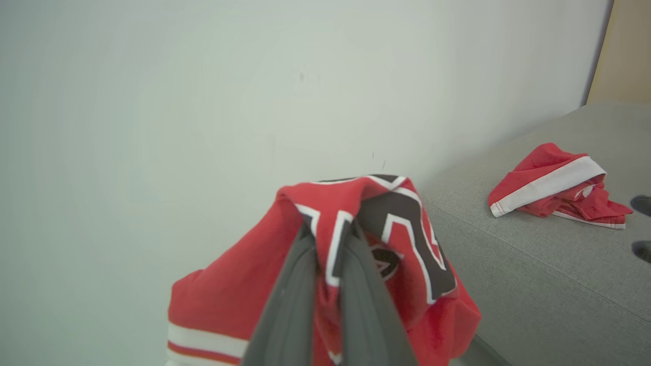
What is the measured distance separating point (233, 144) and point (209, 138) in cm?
4.1

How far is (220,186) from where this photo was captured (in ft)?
1.501

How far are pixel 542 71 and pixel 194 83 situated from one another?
45.09 inches

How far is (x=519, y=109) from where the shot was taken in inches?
34.29

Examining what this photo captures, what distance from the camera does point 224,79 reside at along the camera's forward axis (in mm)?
398

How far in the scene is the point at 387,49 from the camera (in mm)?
523

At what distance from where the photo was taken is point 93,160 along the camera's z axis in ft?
1.148

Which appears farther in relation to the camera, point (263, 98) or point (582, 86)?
point (582, 86)

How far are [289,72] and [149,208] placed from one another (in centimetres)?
34.5

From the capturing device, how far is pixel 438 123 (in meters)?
0.688

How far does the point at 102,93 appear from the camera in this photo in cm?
32.8

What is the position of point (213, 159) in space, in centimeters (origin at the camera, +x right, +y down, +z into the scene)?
(-20.5, -6.1, 43.5)

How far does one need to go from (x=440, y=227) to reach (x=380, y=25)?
1.422 feet

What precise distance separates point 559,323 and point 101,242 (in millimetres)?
725

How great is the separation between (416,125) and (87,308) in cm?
81.0

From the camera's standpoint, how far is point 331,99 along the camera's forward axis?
1.650 feet

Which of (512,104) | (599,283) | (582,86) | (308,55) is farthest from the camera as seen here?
(582,86)

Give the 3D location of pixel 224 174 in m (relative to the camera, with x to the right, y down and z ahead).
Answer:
(-0.193, -0.036, 0.453)

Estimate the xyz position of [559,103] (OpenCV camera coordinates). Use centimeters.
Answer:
(101.1, -39.5, 101.9)

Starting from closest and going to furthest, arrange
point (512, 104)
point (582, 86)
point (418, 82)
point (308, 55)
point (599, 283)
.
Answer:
point (599, 283), point (308, 55), point (418, 82), point (512, 104), point (582, 86)

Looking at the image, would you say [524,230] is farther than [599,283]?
Yes

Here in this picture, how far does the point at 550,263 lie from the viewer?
0.355 metres

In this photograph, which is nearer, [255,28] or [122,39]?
[122,39]
